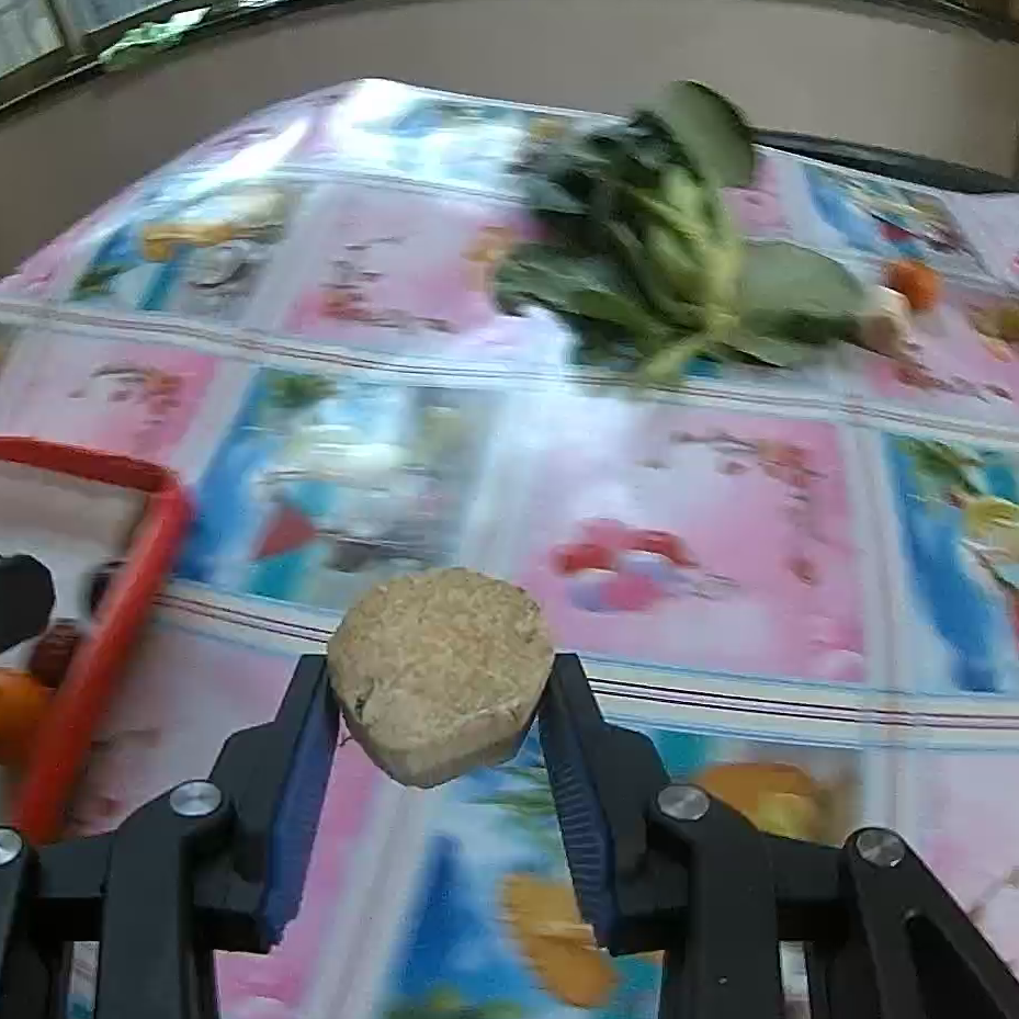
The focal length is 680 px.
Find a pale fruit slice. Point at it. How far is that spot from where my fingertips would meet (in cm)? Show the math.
Where the fingertips would meet: pixel (440, 691), depth ~ 12.9 cm
Pale fruit slice: pixel (439, 666), depth ~ 10.4 cm
Ahead = object depth - fingertip depth = 10.4 - 12.9 = -2.5 cm
Right of the fingertips ~ 0.0 cm
Down from the fingertips ~ -1.1 cm
Distance = sqrt(ahead**2 + right**2 + down**2) = sqrt((-2.5)**2 + 0.0**2 + (-1.1)**2) = 2.7 cm
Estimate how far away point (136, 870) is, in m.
0.063
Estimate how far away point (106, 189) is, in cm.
127.3
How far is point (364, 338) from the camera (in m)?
0.320
